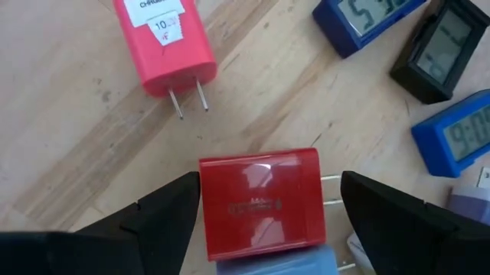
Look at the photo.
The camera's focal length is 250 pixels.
Prompt: How far is the pale blue block seen at (x=276, y=263) from me, looking through this camera? I need it in cm. Roughly is fine. Use a full sentence.
Response: The pale blue block seen at (x=276, y=263) has a depth from the camera of 10 centimetres.

Prompt: Looking at the picture, what's the actual width of the dark red charger block seen at (x=260, y=200)? I need it in cm. Roughly is fine. Use a full sentence.
Response: For the dark red charger block seen at (x=260, y=200), the width is 4 centimetres.

Prompt: How far is it from the dark red charger block seen at (x=260, y=200) over to the pale blue block seen at (x=276, y=263)? I need it in cm. Roughly is fine. Use a full sentence.
Response: From the dark red charger block seen at (x=260, y=200) to the pale blue block seen at (x=276, y=263) it is 3 centimetres.

